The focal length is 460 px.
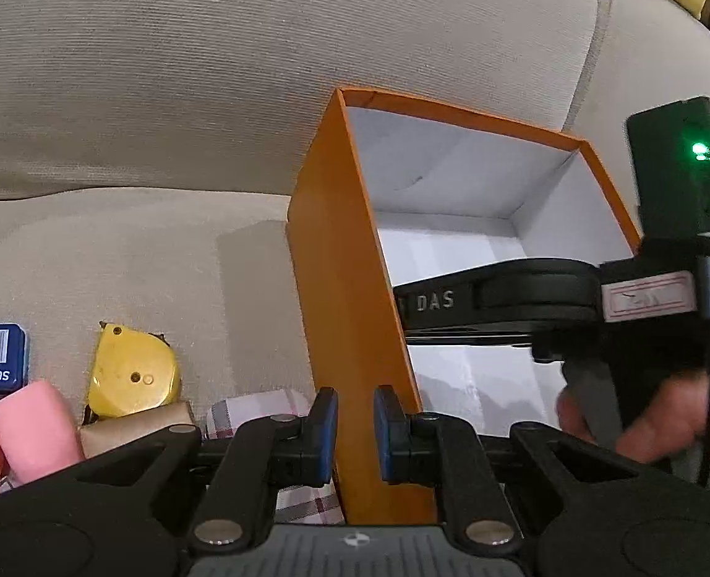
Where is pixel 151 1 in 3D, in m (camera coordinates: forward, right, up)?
(0.232, -0.131, 0.184)

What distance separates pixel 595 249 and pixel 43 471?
14.75 inches

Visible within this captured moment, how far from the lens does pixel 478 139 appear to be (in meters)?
0.291

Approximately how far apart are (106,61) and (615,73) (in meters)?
0.446

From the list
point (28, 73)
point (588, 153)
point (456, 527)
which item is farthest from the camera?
point (588, 153)

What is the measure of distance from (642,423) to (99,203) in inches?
13.50

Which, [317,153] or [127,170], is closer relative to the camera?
[317,153]

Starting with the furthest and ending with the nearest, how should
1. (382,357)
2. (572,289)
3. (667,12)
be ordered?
1. (667,12)
2. (382,357)
3. (572,289)

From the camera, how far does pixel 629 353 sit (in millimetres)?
132

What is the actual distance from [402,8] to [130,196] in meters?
0.241

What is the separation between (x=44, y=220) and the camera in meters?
0.268

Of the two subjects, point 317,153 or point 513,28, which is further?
point 513,28

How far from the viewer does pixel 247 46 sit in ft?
0.895

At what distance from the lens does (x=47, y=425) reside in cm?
17.3

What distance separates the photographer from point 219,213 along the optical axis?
0.319 m

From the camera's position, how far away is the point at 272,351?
27.4cm

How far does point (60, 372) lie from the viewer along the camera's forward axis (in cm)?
22.3

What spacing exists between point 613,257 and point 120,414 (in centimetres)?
33.2

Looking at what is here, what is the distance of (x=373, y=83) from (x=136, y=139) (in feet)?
0.589

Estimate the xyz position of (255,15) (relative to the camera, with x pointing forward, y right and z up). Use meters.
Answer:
(0.260, -0.067, 0.180)

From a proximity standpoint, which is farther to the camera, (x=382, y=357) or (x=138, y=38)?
(x=138, y=38)

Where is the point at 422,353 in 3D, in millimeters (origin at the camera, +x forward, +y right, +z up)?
(307, 46, -44)

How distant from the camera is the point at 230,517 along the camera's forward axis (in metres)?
0.062
